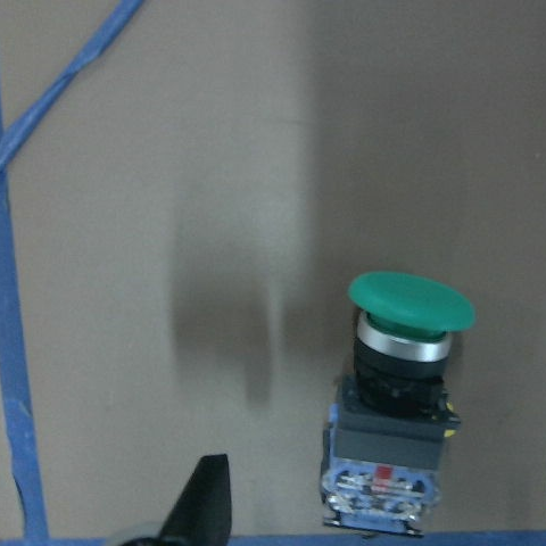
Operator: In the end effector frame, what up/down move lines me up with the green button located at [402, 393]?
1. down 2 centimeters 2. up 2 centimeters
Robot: 2. up 2 centimeters
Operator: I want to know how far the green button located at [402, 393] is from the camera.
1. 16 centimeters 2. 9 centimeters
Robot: 1. 16 centimeters
